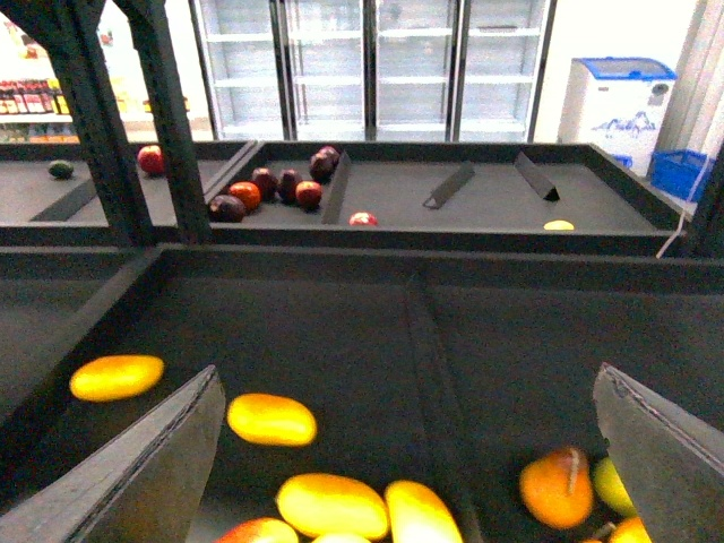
Input: I want the one farther from the camera, point (556, 467) or point (300, 197).
Output: point (300, 197)
Input: Report the depth value at point (180, 467).
Output: 0.080 meters
Input: Point (634, 410) and point (112, 333): how much farther off is the second one?
Output: 0.673 meters
